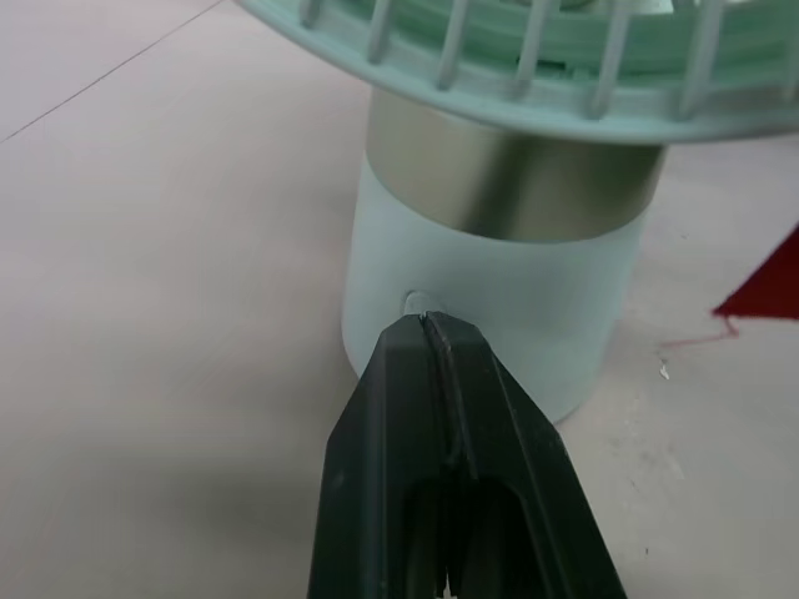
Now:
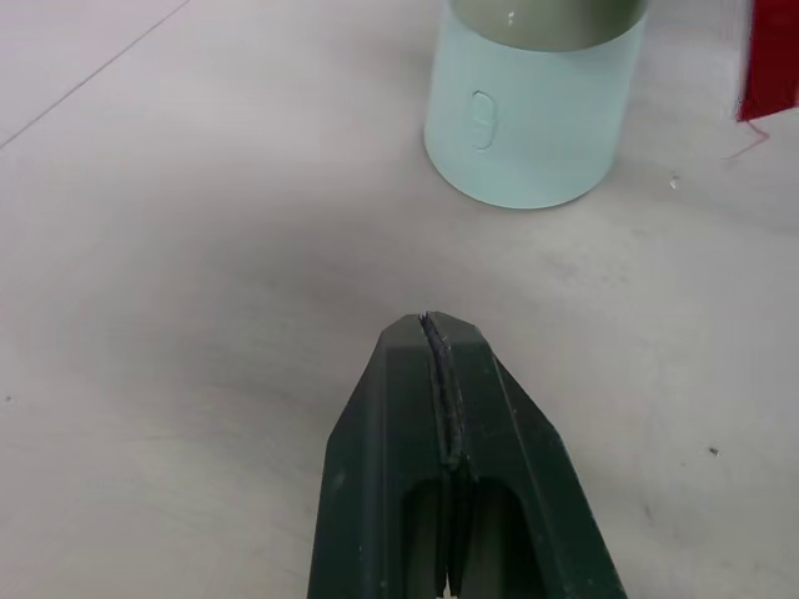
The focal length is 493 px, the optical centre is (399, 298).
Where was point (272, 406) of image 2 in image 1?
out of view
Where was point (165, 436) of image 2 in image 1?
out of view
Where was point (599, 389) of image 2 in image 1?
out of view
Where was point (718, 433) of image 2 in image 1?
out of view
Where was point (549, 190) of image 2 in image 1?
hidden
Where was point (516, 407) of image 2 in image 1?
on the gripper
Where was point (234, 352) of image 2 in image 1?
out of view
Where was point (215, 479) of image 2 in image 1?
out of view
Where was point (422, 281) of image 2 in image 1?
out of view
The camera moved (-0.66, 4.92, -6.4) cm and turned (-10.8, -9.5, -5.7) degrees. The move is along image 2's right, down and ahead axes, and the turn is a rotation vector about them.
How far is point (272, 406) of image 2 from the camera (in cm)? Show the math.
Same point in image 1: out of view, so can't triangulate
Estimated depth ≈ 14.9 cm
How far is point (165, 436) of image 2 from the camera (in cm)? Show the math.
Same point in image 1: out of view, so can't triangulate
Estimated depth ≈ 14.5 cm
